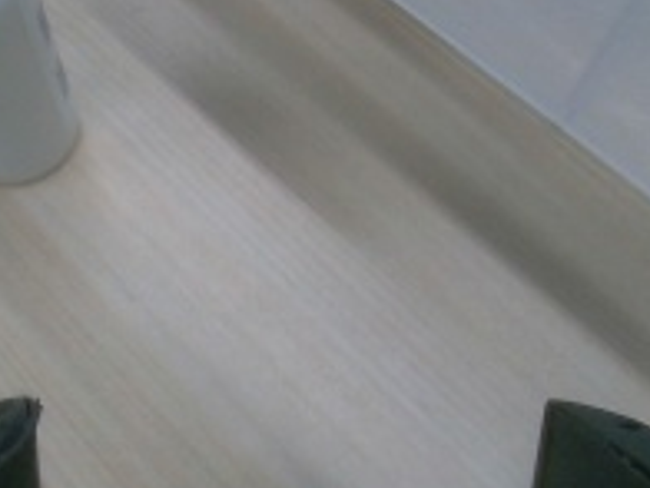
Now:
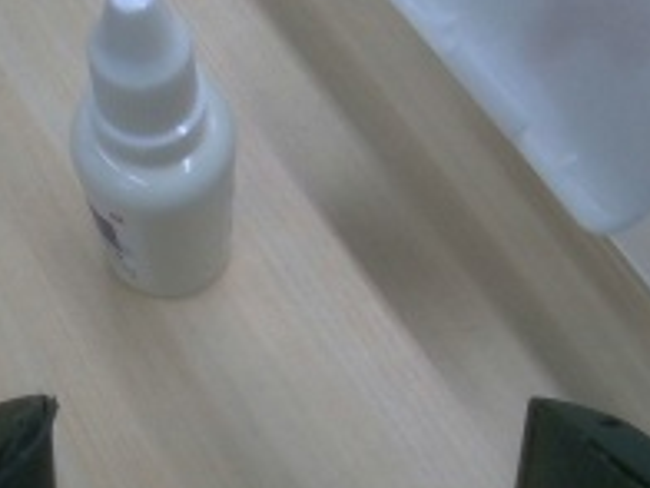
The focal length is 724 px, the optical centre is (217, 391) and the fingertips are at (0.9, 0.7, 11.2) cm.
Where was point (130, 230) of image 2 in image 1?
out of view
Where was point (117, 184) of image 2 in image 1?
out of view
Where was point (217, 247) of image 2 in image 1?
[53, 106]
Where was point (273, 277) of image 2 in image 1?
[127, 146]
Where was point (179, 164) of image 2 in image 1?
out of view
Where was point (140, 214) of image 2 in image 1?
out of view
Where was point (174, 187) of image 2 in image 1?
out of view
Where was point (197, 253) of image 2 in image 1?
[29, 108]
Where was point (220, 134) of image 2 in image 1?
out of view
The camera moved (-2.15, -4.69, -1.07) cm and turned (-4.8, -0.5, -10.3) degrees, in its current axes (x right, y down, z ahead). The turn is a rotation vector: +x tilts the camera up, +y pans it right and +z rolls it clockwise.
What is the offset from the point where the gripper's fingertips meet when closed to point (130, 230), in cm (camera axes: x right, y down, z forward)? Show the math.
In image 1: out of view, so can't triangulate
Depth by eye ≈ 13.9 cm
Right of the camera = (x − centre x) × depth ÷ focal length = (130 − 217) × 13.9 ÷ 724 = -1.7 cm
Down from the camera = (y − centre y) × depth ÷ focal length = (230 − 391) × 13.9 ÷ 724 = -3.1 cm
From the fingertips = (right, down, depth) − fingertips = (-1.7, -3.1, 13.9) − (0.9, 0.7, 11.2) = (-2.6, -3.8, 2.7) cm
Would closing now pinch that exact spot? no
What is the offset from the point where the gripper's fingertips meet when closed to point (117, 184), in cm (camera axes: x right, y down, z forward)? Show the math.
In image 1: out of view, so can't triangulate
Depth by eye ≈ 12.8 cm
Right of the camera = (x − centre x) × depth ÷ focal length = (117 − 217) × 12.8 ÷ 724 = -1.8 cm
Down from the camera = (y − centre y) × depth ÷ focal length = (184 − 391) × 12.8 ÷ 724 = -3.7 cm
From the fingertips = (right, down, depth) − fingertips = (-1.8, -3.7, 12.8) − (0.9, 0.7, 11.2) = (-2.7, -4.4, 1.6) cm
Would closing now pinch that exact spot? no
